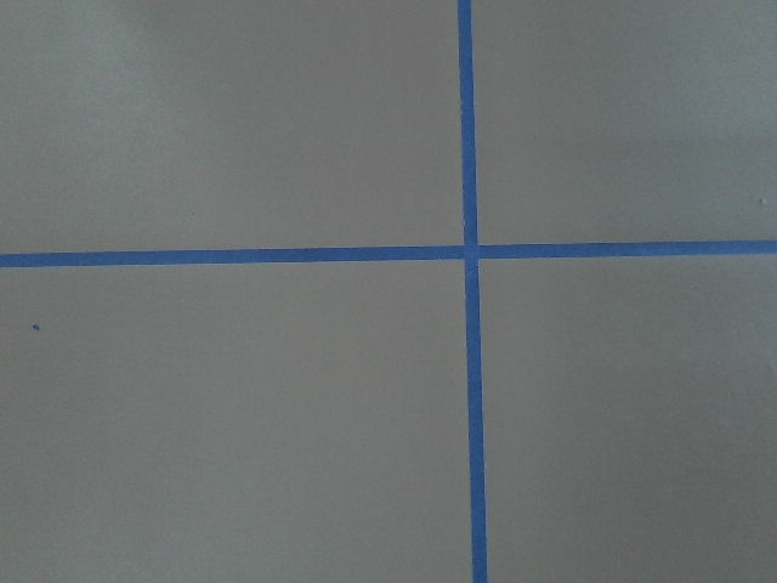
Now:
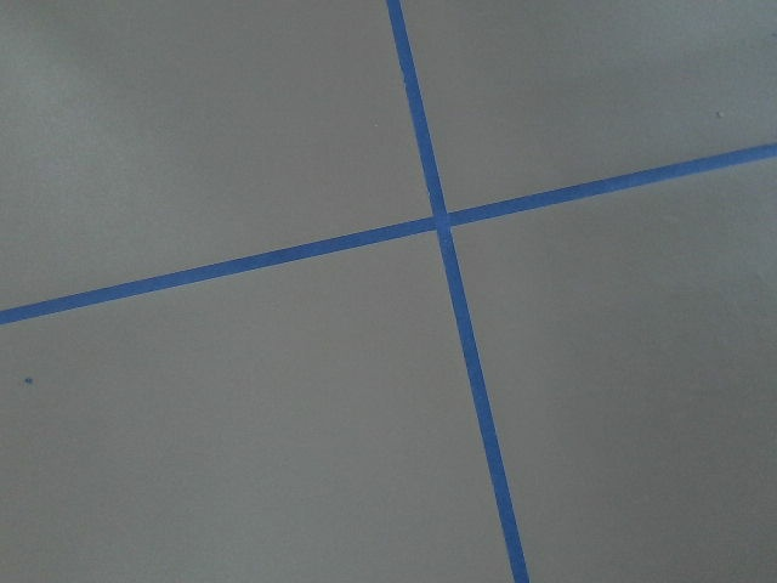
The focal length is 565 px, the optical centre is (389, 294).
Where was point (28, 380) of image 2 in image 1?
[36, 327]
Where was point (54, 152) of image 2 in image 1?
[105, 109]
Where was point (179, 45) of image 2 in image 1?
[248, 29]
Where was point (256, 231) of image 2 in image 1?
[288, 225]
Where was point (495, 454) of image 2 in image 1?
[479, 491]
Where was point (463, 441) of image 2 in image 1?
[450, 471]
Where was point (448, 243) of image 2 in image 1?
[473, 274]
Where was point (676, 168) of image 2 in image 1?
[710, 245]
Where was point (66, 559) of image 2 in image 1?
[38, 509]
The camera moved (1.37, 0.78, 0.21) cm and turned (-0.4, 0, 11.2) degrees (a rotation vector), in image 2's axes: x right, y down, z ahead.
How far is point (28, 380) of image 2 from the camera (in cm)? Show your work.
Match in image 1: (36, 327)
Lens distortion: small
Without the rotation = (36, 327) rotated by (0.4, 0, -11.2) degrees = (49, 391)
Disparity in x = 49 − 28 = 21 px
Pixels from centre = 49 − 389 = -340 px
Depth = (focal length × move right − pixels from centre × move ahead) / disparity = (565 × 1.37 − (-340) × 0.21) / 21 = (774.05 − (-71.4)) / 21 = 845.45 / 21 = 40.3 cm
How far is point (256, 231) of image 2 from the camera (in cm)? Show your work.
Match in image 1: (288, 225)
Lens distortion: small
Without the rotation = (288, 225) rotated by (0.4, 0, -11.2) degrees = (276, 242)
Disparity in x = 276 − 256 = 20 px
Pixels from centre = 276 − 389 = -113 px
Depth = (focal length × move right − pixels from centre × move ahead) / disparity = (565 × 1.37 − (-113) × 0.21) / 20 = (774.05 − (-23.73)) / 20 = 797.78 / 20 = 39.9 cm
